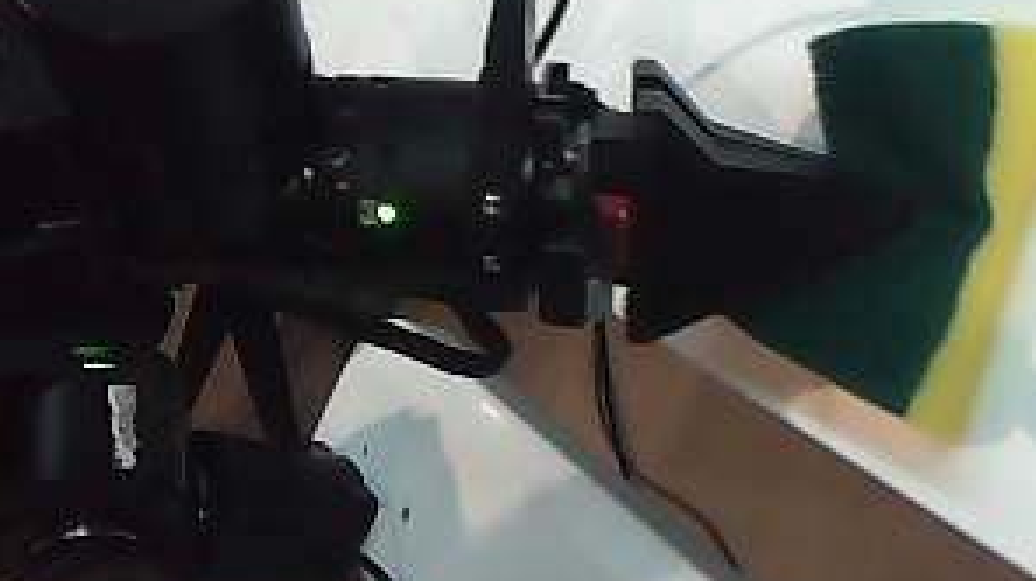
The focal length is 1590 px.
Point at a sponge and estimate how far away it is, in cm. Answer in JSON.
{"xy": [943, 113], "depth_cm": 41.5}
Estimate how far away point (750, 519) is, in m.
1.554
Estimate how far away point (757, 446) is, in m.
1.573
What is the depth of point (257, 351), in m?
2.133
